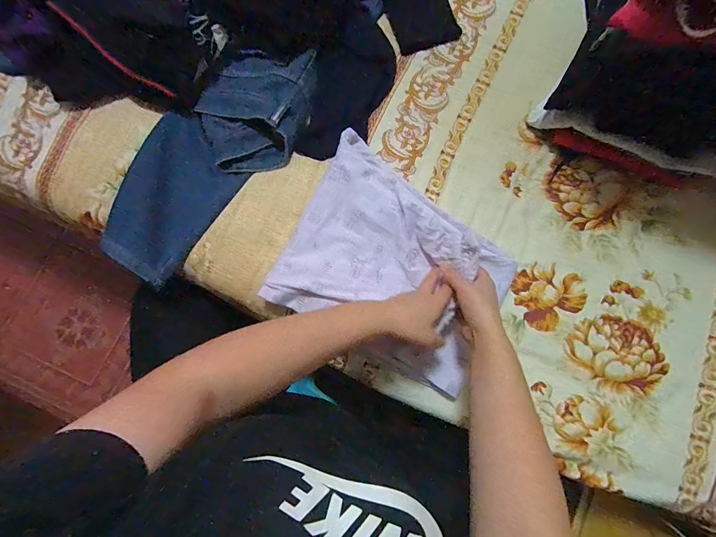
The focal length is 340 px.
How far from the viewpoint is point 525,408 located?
1.166ft

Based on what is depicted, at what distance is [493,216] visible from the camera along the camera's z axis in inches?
22.39

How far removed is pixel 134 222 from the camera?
20.87 inches

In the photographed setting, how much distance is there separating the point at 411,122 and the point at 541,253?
1.020ft

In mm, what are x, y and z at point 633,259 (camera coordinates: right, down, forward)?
(449, -15, 560)

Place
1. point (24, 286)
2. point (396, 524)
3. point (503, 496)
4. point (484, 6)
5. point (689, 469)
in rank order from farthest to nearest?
point (24, 286) > point (484, 6) > point (689, 469) > point (503, 496) > point (396, 524)

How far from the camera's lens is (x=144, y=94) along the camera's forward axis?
0.585 meters

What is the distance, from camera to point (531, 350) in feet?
1.738

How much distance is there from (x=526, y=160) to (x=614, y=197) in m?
0.156

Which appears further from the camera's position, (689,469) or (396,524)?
(689,469)

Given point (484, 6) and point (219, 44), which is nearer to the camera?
point (219, 44)

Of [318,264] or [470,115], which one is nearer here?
[318,264]

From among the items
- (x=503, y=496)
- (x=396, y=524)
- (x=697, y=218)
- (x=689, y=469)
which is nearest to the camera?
(x=396, y=524)

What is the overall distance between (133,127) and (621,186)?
828 mm

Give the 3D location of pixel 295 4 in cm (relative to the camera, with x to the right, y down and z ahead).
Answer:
(-10.5, -44.5, 58.0)

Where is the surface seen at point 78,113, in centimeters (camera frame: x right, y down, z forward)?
(-47.9, -26.6, 59.1)

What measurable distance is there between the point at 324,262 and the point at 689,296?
0.567m

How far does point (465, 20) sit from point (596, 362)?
0.627m

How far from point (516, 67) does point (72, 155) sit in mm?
785

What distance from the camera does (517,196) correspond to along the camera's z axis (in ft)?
1.910

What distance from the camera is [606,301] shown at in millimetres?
539

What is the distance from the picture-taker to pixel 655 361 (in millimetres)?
518

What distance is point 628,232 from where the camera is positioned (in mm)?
571
